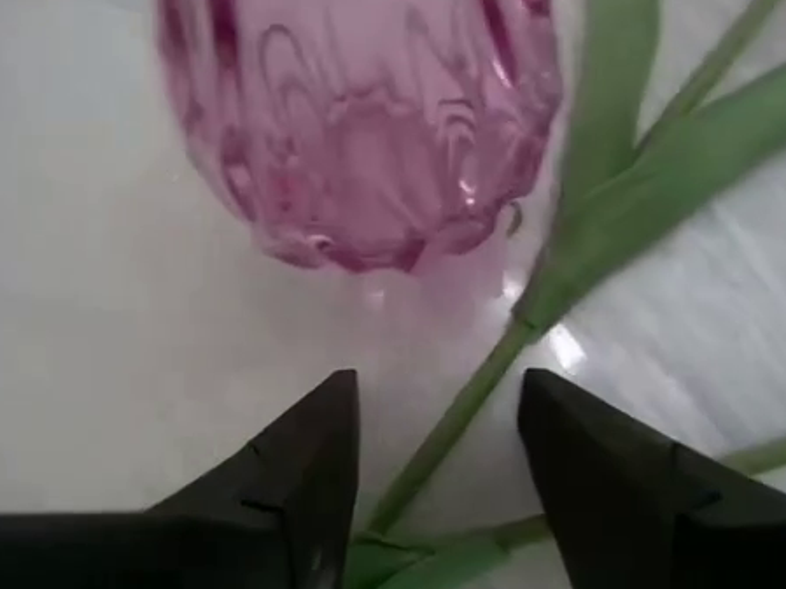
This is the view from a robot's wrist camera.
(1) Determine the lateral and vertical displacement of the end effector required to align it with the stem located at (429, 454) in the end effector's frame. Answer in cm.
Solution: 0.3 centimeters left; 0.6 centimeters down.
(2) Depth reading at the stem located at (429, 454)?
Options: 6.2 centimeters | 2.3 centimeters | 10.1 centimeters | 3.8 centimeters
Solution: 10.1 centimeters
